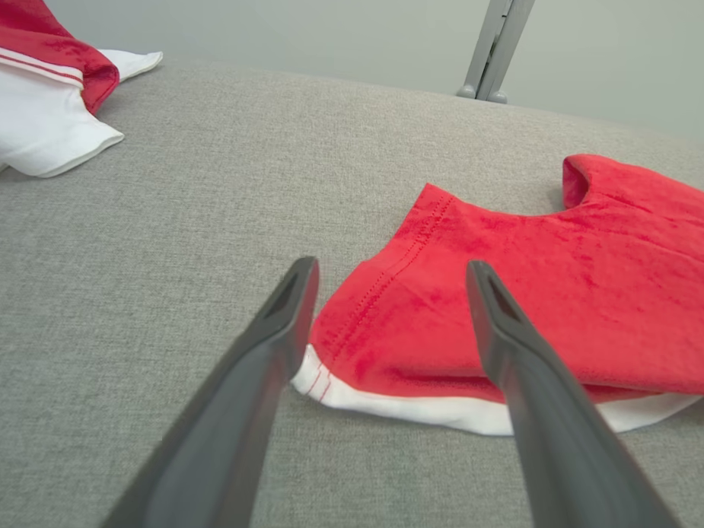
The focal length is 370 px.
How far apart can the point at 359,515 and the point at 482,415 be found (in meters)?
0.062

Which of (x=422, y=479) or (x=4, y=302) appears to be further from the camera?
(x=4, y=302)

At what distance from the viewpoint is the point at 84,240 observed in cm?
19.7

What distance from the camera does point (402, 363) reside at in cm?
15.7

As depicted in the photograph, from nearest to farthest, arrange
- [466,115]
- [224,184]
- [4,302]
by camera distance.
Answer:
[4,302] → [224,184] → [466,115]

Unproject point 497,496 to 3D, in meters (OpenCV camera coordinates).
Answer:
(0.058, 0.092, 0.144)

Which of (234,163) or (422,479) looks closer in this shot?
(422,479)

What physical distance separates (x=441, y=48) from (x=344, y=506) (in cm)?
75.3

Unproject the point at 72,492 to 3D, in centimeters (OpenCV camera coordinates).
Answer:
(-9.7, 8.0, 13.3)

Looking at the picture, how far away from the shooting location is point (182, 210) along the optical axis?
21.6cm

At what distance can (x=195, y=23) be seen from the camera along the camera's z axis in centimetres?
65.3

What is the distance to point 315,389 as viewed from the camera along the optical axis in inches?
5.97

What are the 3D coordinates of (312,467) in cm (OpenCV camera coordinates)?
(-1.5, 7.8, 14.4)

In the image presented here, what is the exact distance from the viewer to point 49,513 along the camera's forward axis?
5.09 inches

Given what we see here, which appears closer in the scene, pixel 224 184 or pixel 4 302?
pixel 4 302

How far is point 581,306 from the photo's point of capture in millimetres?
183

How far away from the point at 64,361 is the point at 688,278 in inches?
11.80

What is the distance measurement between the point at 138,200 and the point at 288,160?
0.094 meters

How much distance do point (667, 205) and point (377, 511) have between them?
22.6 centimetres

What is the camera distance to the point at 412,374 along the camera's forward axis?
6.21 inches

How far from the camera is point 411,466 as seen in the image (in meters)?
0.147

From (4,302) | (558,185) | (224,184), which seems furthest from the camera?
(558,185)

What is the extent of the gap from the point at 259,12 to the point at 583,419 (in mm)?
769
